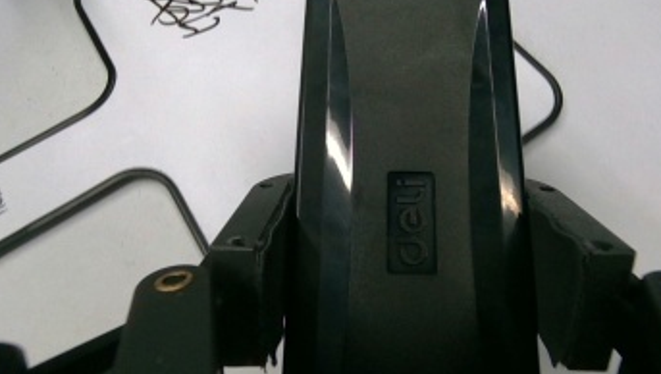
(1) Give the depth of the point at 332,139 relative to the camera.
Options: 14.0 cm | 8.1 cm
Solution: 8.1 cm
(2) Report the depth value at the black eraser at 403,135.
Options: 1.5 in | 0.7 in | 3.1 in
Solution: 3.1 in
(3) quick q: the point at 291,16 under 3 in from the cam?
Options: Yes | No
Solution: No
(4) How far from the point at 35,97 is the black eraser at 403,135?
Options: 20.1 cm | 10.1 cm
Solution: 20.1 cm
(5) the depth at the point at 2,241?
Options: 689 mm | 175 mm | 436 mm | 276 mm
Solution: 175 mm
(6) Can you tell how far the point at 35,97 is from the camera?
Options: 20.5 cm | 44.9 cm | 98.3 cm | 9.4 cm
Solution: 20.5 cm
